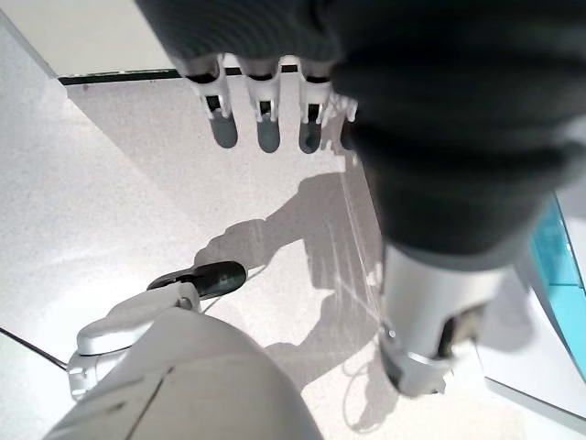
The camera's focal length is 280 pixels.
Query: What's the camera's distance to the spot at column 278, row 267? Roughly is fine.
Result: approximately 59 cm
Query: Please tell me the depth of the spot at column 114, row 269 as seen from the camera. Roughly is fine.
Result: approximately 54 cm
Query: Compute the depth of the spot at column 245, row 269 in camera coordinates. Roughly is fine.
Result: approximately 58 cm
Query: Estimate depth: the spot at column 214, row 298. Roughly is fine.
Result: approximately 56 cm
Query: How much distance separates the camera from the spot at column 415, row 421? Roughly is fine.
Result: approximately 57 cm
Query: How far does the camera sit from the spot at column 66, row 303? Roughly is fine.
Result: approximately 51 cm
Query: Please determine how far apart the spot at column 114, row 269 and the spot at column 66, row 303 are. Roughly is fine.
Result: approximately 10 cm
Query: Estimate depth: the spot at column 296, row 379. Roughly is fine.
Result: approximately 55 cm
